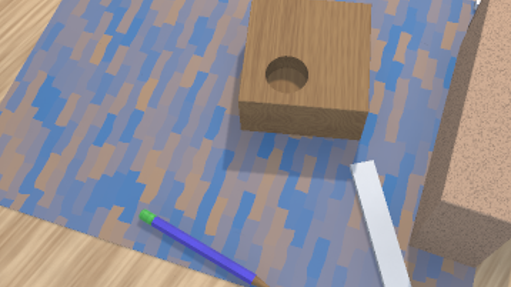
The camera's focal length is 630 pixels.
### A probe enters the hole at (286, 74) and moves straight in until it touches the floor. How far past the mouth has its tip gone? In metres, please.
0.019

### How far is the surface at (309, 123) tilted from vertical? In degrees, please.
0

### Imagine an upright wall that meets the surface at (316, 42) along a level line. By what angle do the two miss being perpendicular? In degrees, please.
0

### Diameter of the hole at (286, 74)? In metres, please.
0.036

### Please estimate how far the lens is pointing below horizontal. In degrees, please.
66

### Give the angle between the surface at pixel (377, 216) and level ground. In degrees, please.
0

